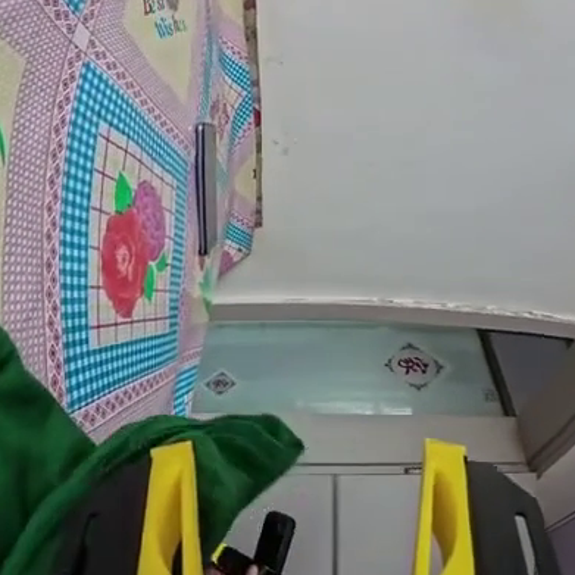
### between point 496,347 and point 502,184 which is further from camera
Point 496,347, it's more distant.

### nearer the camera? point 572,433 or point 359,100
Point 359,100 is the nearer one.

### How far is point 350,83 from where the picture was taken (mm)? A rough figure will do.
It's 1008 mm away.

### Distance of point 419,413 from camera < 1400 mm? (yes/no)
No

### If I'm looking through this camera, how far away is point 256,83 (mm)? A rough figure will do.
It's about 1015 mm away.

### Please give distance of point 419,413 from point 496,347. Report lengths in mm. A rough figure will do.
Around 995 mm, point to point.

